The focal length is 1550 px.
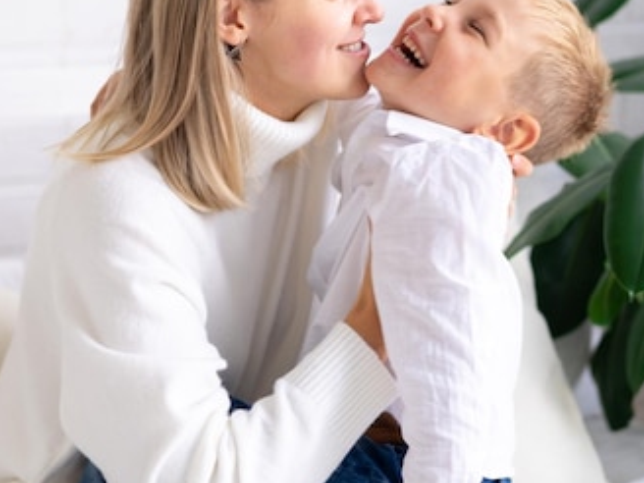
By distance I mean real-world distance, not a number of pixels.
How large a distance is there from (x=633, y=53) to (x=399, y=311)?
1295 millimetres

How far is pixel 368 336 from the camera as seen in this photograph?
1.42 metres

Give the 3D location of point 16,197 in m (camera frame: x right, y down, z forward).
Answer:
(-0.41, -0.06, 2.13)

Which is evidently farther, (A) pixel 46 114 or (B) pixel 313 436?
(A) pixel 46 114

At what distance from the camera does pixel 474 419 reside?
4.33ft

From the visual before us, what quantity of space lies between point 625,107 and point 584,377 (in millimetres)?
447

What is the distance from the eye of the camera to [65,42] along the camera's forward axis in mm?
2127

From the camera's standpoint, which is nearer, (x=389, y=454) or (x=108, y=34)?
(x=389, y=454)

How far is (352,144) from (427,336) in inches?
11.8

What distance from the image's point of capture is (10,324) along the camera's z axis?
71.6 inches

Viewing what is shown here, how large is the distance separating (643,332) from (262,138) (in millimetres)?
744

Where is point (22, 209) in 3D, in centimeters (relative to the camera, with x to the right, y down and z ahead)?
(-41, -4, 214)

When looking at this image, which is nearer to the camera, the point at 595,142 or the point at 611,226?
the point at 611,226

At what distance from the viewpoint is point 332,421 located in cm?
140

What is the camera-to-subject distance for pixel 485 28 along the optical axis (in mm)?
1531

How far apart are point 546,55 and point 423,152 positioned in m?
0.21

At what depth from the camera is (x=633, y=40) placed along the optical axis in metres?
2.50

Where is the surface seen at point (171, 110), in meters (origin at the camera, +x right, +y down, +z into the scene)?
(-0.14, -0.12, 1.47)

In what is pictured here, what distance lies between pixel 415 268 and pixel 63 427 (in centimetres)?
36

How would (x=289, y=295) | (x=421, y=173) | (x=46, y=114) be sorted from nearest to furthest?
(x=421, y=173)
(x=289, y=295)
(x=46, y=114)

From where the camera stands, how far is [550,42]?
1.53 metres

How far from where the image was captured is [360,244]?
151 centimetres

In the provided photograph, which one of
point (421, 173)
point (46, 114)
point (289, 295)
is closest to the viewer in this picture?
point (421, 173)
